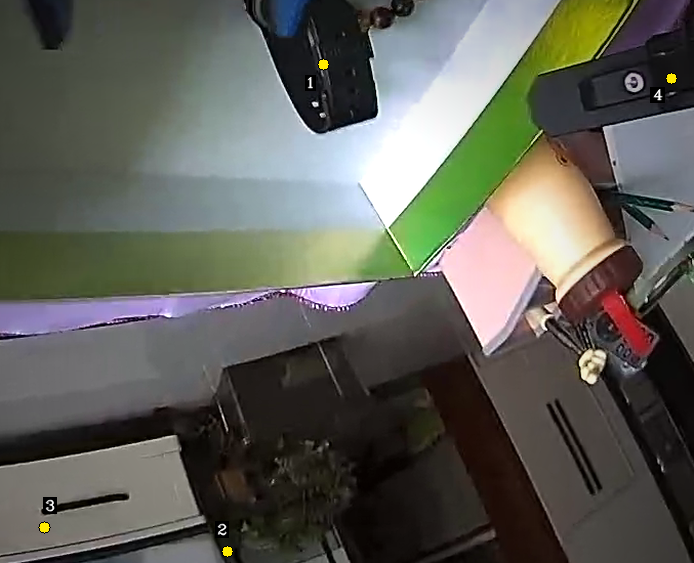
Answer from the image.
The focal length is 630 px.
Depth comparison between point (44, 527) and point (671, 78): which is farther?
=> point (44, 527)
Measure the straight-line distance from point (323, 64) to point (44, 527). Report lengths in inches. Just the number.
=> 63
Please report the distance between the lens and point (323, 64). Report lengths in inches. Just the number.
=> 8
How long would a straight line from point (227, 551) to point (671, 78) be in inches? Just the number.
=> 75
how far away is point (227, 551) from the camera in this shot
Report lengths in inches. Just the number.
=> 70
